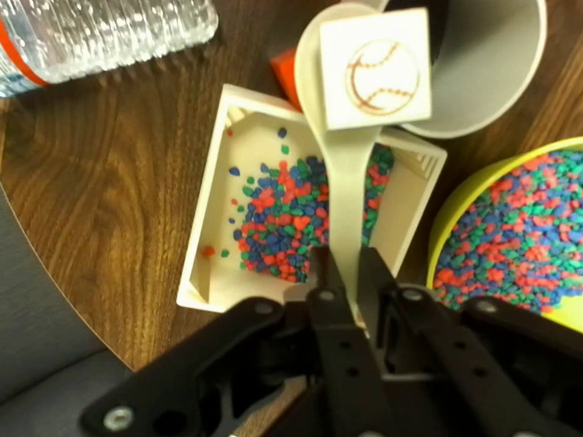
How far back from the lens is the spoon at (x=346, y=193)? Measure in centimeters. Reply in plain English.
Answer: The spoon at (x=346, y=193) has a depth from the camera of 15.6 centimeters.
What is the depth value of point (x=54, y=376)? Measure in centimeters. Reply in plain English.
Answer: In camera coordinates, point (x=54, y=376) has a depth of 110.6 centimeters.
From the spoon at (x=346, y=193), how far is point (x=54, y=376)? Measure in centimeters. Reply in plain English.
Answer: The estimated distance from point (x=54, y=376) to the spoon at (x=346, y=193) is 121.1 centimeters.
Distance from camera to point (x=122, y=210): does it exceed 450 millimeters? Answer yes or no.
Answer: No
